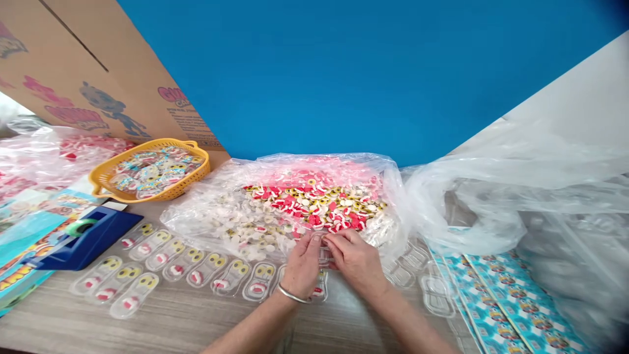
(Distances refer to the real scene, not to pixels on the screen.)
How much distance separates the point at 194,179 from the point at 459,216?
29.89 inches

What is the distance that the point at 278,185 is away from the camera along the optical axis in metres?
0.42

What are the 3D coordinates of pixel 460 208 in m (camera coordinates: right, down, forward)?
(0.451, 0.128, 0.458)

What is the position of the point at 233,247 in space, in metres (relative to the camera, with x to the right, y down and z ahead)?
(-0.173, 0.215, 0.348)

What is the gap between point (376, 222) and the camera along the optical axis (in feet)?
1.22

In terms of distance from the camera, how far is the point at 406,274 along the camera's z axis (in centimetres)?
33.5

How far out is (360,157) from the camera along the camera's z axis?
362 millimetres

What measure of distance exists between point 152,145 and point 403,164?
896 millimetres

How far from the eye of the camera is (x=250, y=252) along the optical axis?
343mm

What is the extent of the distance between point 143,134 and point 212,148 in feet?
0.70

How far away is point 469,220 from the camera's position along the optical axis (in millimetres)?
431

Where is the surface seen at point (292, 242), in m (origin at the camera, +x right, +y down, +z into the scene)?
(-0.040, 0.204, 0.355)

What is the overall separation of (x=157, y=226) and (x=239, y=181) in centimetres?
23.7

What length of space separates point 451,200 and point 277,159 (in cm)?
55.4

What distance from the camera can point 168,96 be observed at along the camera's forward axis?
0.39 m

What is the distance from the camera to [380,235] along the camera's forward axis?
35.4 centimetres

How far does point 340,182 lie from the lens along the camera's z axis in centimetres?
41.3

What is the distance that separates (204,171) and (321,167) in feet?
1.09
